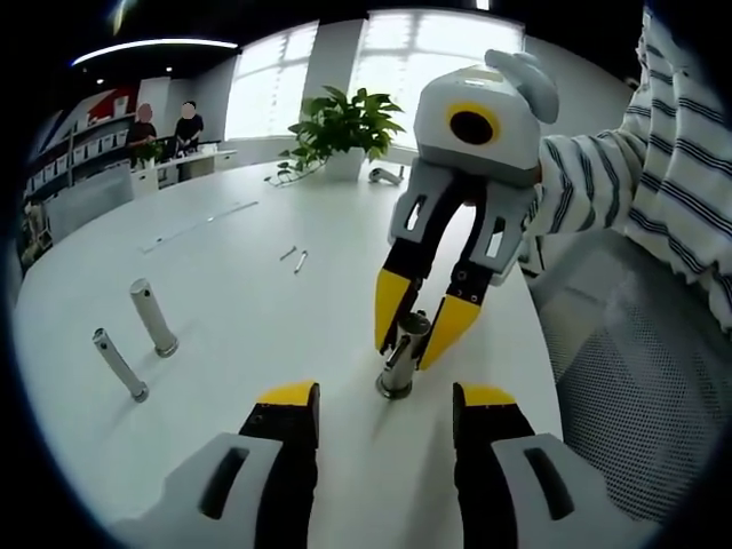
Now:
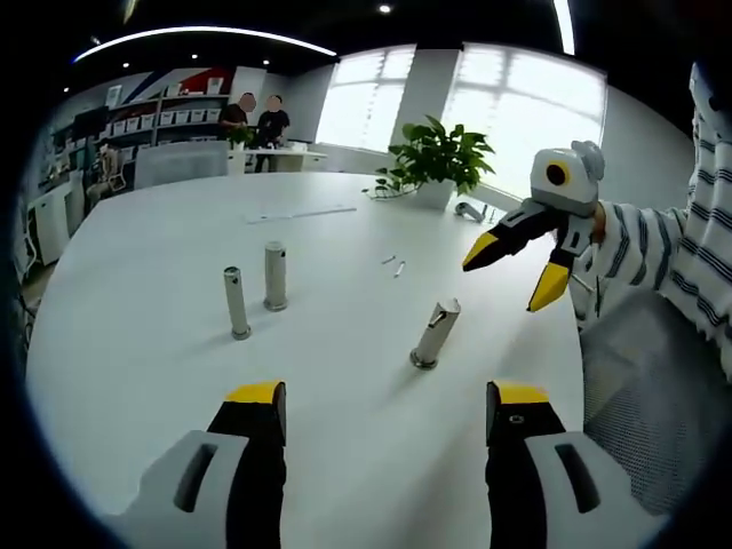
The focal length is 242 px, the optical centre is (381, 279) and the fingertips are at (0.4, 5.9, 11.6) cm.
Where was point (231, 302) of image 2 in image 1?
[113, 366]
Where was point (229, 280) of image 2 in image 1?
[99, 346]
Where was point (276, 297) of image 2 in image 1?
[163, 341]
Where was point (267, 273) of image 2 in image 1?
[143, 318]
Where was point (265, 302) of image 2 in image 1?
[156, 349]
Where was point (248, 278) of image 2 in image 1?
[130, 330]
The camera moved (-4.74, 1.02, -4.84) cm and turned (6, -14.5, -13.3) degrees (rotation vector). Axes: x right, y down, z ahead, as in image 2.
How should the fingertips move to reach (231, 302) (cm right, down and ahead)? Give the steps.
In image 1: (113, 366)
Lens distortion: too large to triangulate
Depth by eye ≈ 15.9 cm
Right of the camera ≈ -11.6 cm
Down from the camera ≈ 1.8 cm
Offset = (right, down, depth) - fingertips = (-11.6, 1.8, 15.9) - (0.4, 5.9, 11.6) = (-12.0, -4.1, 4.3) cm
Between the fingers? no
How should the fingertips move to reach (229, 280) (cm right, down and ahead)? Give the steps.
In image 1: (99, 346)
Lens distortion: too large to triangulate
Depth by eye ≈ 14.9 cm
Right of the camera ≈ -11.0 cm
Down from the camera ≈ 0.1 cm
Offset = (right, down, depth) - fingertips = (-11.0, 0.1, 14.9) - (0.4, 5.9, 11.6) = (-11.4, -5.8, 3.3) cm
Between the fingers? no
